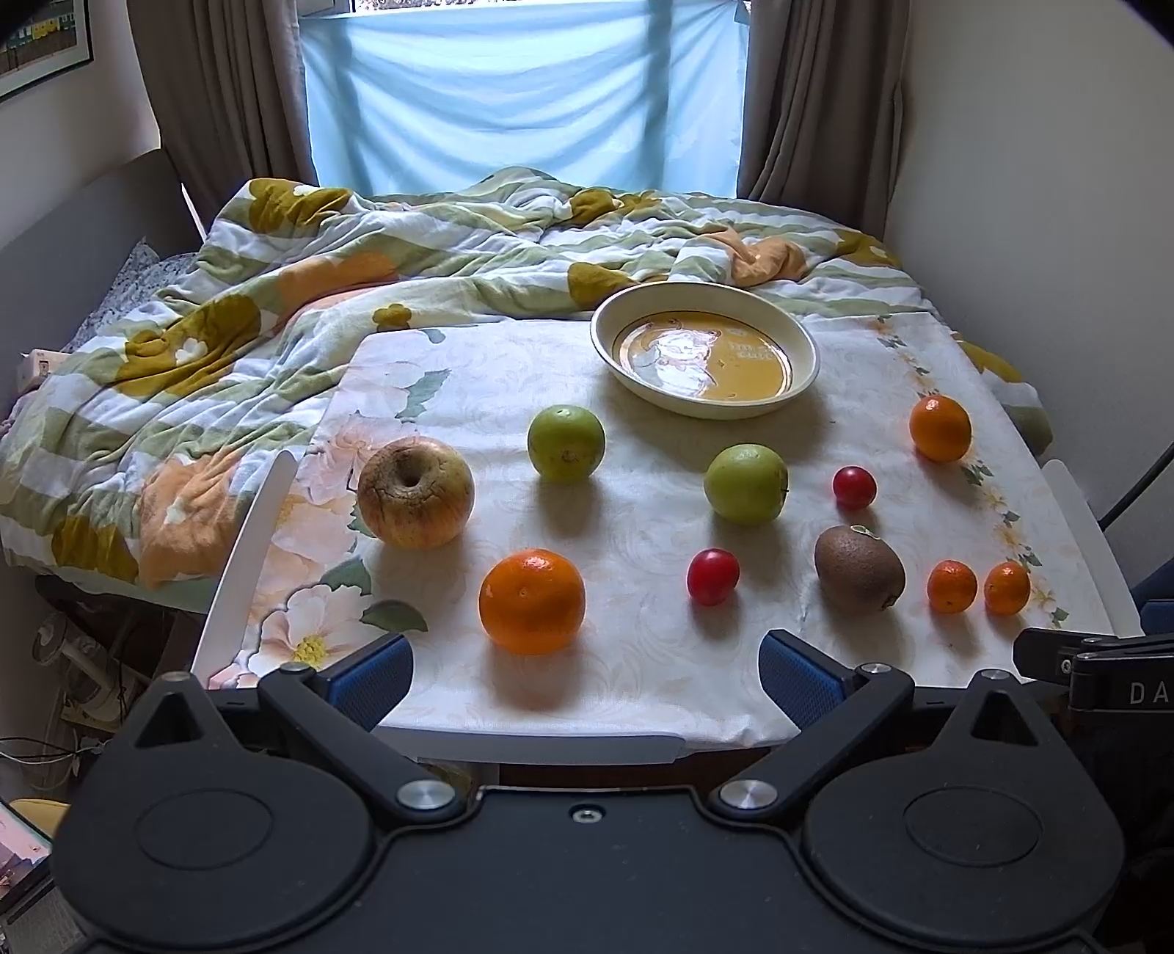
Prompt: width of the large orange? Use a full sentence.
Response: The real-world width of the large orange is close to 5 centimeters.

Prompt: So how far away from us is the large orange in this picture? Use a full sentence.
Response: The large orange lies at roughly 27 centimeters from the camera.

Prompt: the depth at the yellowish apple? Use a full sentence.
Response: The range from the camera to the yellowish apple is 29 centimeters.

Prompt: Seen from the camera, which is farther off, the flowered cloth or the empty bowl? Use a full sentence.
Response: Seen from the camera, of the flowered cloth and the empty bowl the further one is the empty bowl.

Prompt: Between the flowered cloth at (646, 661) and the large orange at (533, 600), how far is it? Use a full sentence.
Response: The real-world distance between the large orange and the flowered cloth is approximately 7 centimeters.

